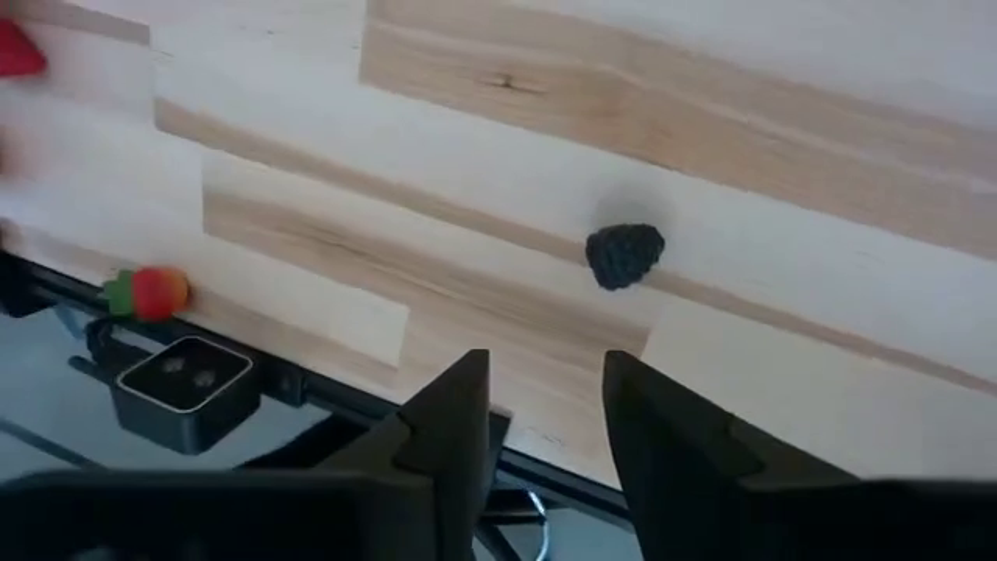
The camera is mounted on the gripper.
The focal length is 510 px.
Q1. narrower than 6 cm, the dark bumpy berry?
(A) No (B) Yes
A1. B

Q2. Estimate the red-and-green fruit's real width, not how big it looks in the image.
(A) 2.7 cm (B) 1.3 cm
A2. A

